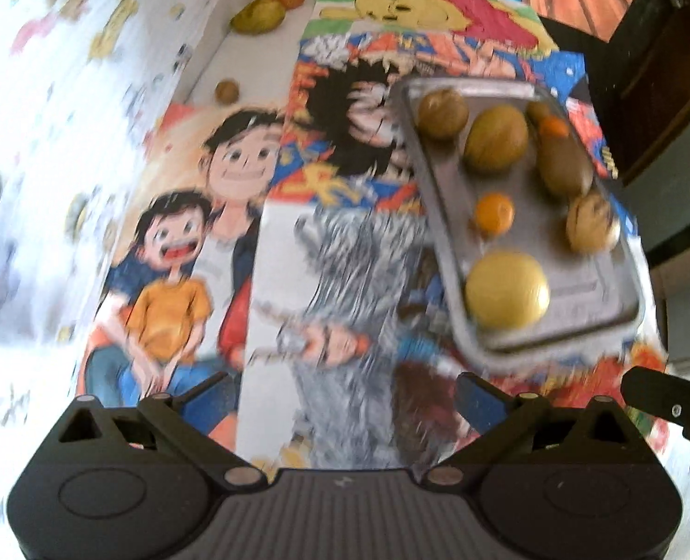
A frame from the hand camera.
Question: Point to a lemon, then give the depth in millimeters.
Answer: (506, 290), 200 millimeters

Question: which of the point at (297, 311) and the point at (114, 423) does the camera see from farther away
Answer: The point at (297, 311)

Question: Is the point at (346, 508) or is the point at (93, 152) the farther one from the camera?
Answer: The point at (93, 152)

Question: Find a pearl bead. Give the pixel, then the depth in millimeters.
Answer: The camera can't see the pearl bead from here.

